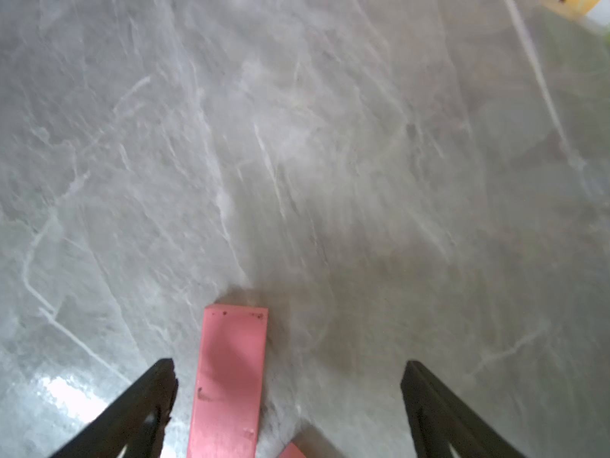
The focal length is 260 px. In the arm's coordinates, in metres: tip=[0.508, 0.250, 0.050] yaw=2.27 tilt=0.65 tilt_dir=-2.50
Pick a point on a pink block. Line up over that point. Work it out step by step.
Pink block: at (230, 381)
Going straight down, the gripper lands at: (287, 351)
Error right in the image ~ -0.025 m
Error up in the image ~ -0.008 m
Image right, in the arm's axes = (cos(yaw), sin(yaw)) = (cos(2.27), sin(2.27)) = (-0.644, 0.765)
Image up, in the arm's axes = (-sin(yaw), cos(yaw)) = (-0.765, -0.644)
Move = error right * image right + error up * image up = -0.025 * (-0.644, 0.765) + (-0.008) * (-0.765, -0.644) = (0.022, -0.014) m
New position = tip + move = (0.508, 0.250) + (0.022, -0.014) = (0.530, 0.236) m
Distance to move = sqrt(0.022**2 + (-0.014)**2) = 0.026 m
Lined up to begin with (within 0.02 m)? 0.026 >= 0.02, so no
